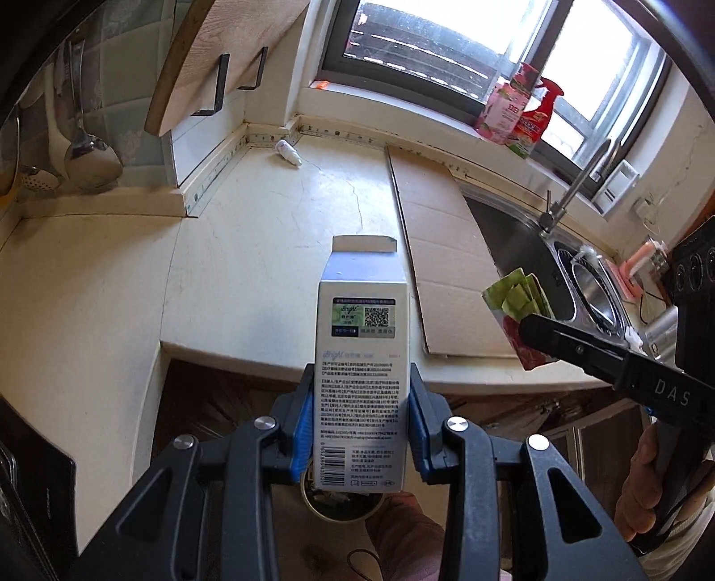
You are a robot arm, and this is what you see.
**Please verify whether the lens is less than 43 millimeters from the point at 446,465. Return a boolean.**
false

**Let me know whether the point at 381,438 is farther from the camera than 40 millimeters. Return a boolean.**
true

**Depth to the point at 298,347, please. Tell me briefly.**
The distance between the lens and the point at 298,347 is 264 millimeters.

